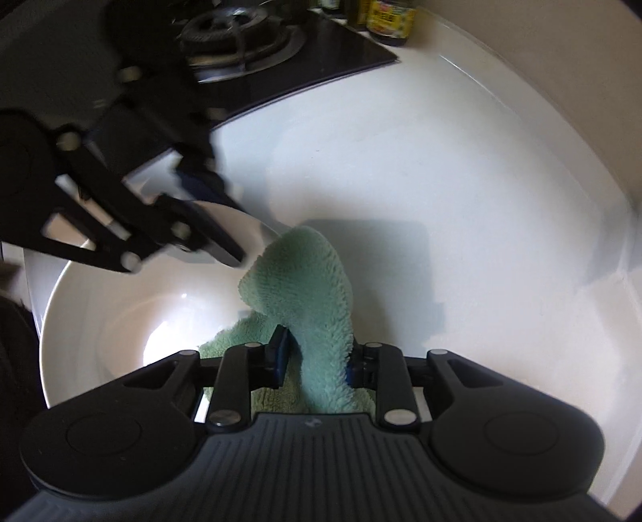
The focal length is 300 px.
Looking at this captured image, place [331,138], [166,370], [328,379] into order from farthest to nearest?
[331,138] > [328,379] > [166,370]

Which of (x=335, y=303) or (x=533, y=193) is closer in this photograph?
(x=335, y=303)

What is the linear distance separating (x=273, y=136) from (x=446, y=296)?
0.583 feet

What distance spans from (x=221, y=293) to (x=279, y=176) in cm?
9.3

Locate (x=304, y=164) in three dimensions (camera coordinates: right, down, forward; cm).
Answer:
(-1.6, -7.9, 21.1)

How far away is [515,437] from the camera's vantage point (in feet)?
0.152

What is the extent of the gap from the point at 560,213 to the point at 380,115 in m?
0.199

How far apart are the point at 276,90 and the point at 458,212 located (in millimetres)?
197

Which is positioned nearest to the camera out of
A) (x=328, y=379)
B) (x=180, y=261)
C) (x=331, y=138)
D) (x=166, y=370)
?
(x=166, y=370)

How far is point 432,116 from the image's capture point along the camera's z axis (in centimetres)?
24.9

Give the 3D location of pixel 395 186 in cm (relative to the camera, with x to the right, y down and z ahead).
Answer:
(5.2, -6.2, 21.0)

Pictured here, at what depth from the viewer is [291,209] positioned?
0.196 metres

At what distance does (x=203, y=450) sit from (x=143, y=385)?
0.034m

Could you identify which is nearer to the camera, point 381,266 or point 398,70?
point 381,266

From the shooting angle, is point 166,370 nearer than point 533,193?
Yes

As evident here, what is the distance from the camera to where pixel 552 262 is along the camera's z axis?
0.198 metres

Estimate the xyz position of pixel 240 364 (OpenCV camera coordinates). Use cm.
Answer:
(-2.4, 2.7, 8.0)

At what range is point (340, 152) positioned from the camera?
21.9 centimetres

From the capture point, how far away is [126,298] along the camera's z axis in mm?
166

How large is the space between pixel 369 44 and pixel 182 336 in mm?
377

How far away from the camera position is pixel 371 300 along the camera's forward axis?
17.7 centimetres

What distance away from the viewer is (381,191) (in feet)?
0.679

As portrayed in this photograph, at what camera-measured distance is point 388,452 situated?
4.9 centimetres
